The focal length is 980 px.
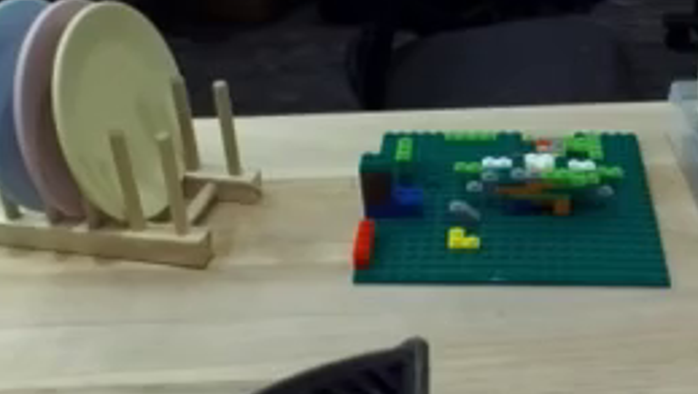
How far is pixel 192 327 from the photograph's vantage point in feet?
1.602

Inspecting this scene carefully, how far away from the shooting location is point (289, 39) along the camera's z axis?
2.725m

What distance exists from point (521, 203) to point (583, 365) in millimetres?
136

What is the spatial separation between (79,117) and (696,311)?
324mm

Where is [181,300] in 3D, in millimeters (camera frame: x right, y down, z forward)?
(-85, 54, 509)

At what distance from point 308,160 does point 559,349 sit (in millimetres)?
238

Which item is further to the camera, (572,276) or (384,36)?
(384,36)

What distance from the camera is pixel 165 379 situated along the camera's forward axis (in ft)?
1.502

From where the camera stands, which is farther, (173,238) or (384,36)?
(384,36)

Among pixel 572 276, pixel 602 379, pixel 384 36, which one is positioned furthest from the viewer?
pixel 384 36

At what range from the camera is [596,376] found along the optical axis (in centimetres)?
43.3

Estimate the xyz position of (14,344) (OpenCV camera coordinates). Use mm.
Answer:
(-162, 72, 490)

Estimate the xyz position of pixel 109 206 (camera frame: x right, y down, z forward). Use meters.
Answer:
(-0.125, 0.006, 0.533)

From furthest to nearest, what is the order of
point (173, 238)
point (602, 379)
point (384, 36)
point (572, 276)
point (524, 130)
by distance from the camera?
point (384, 36) > point (524, 130) > point (173, 238) > point (572, 276) > point (602, 379)

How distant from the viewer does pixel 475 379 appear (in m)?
0.438

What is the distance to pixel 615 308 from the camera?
47.3 centimetres

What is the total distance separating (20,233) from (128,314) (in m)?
0.102

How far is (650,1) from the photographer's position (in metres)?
2.573

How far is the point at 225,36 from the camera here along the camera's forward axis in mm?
2766

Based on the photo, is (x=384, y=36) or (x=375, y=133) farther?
(x=384, y=36)

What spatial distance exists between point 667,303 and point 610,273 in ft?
0.112

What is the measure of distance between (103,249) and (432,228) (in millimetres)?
181

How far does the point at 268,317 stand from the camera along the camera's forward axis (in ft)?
1.613
